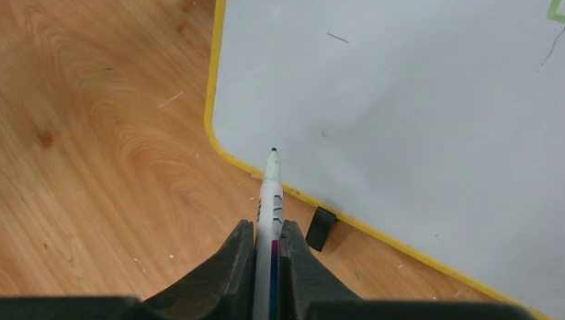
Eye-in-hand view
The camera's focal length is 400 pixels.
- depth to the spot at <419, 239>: 23 cm.
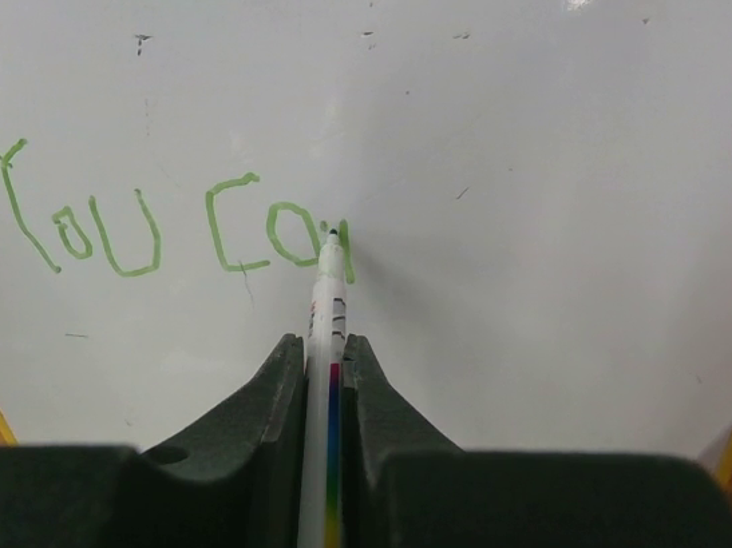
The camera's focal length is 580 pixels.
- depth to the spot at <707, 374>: 21 cm.
